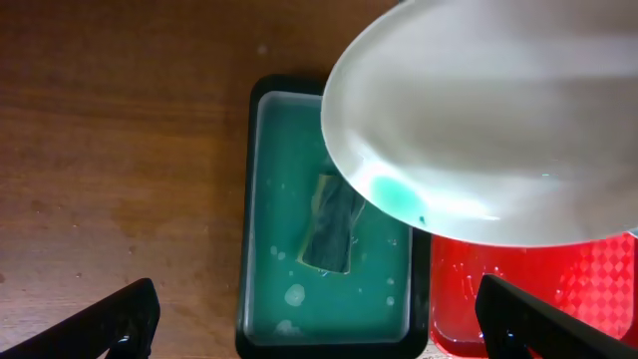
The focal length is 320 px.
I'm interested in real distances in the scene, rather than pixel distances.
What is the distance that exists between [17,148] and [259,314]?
10.85 inches

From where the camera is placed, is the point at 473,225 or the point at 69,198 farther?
the point at 69,198

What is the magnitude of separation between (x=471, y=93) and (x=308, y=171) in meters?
0.195

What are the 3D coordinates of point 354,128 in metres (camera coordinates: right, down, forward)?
(0.021, -0.033, 0.206)

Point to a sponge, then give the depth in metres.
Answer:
(334, 224), 0.330 metres

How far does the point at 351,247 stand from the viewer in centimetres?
34.0

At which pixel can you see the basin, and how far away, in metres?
[283,298], 0.325 metres

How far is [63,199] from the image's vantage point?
30.1cm

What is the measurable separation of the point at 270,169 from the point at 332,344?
0.625 ft

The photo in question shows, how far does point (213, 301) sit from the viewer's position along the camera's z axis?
0.320m

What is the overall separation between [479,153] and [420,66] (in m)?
0.072

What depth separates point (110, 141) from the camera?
312mm

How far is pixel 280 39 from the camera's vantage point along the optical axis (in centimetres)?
35.0

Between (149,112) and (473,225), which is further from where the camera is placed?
(149,112)

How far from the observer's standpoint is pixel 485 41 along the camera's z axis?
0.479 feet

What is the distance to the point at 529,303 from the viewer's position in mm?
74

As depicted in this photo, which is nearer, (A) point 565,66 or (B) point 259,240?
(A) point 565,66

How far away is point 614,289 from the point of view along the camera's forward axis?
1.319ft

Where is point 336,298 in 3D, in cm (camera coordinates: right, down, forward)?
(1.6, 12.2, 33.4)
